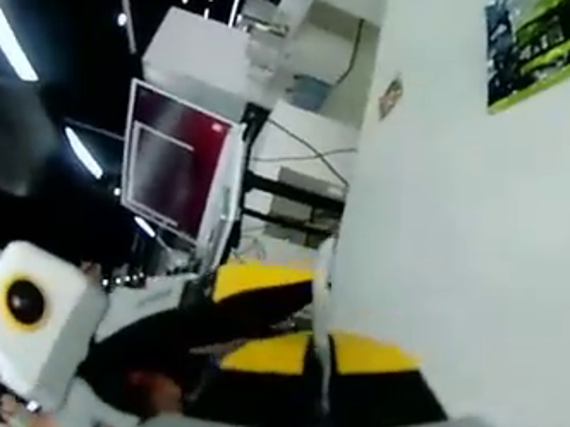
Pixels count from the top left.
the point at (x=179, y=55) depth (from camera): 423.2 cm
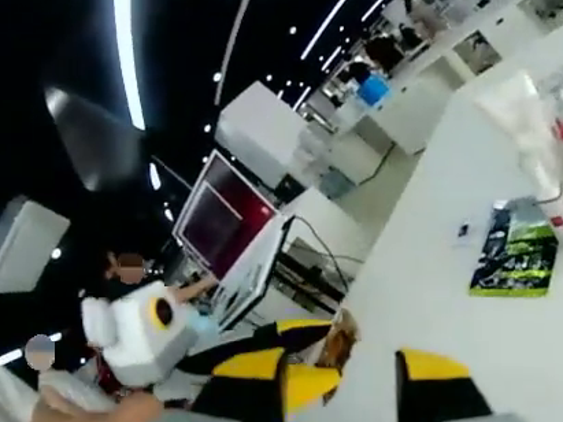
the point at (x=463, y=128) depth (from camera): 62.1 cm
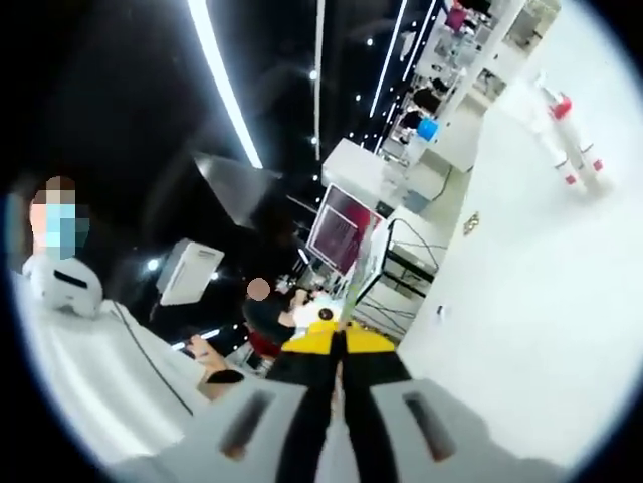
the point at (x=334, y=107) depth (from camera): 374.9 cm
